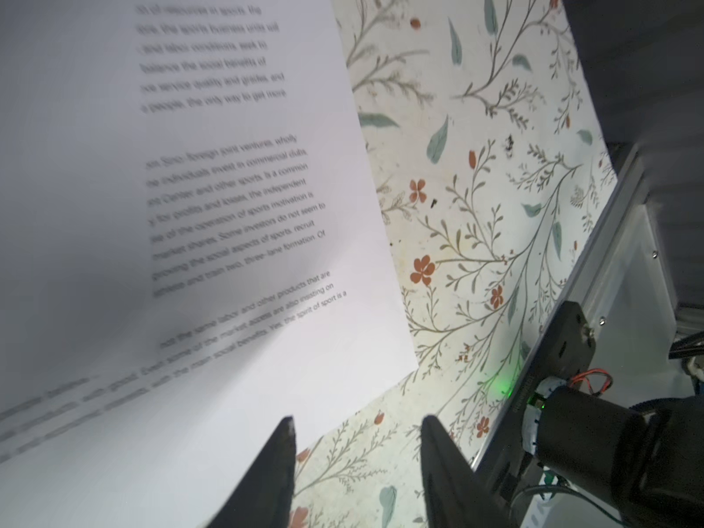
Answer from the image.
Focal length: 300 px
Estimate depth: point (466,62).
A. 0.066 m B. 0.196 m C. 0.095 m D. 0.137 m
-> B. 0.196 m
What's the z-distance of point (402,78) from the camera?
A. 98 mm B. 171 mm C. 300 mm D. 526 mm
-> B. 171 mm
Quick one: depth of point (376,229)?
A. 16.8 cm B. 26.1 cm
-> A. 16.8 cm
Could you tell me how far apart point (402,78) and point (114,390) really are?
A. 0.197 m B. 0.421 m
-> A. 0.197 m
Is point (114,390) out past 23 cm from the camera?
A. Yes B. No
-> B. No
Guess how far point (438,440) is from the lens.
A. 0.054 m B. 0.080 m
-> B. 0.080 m
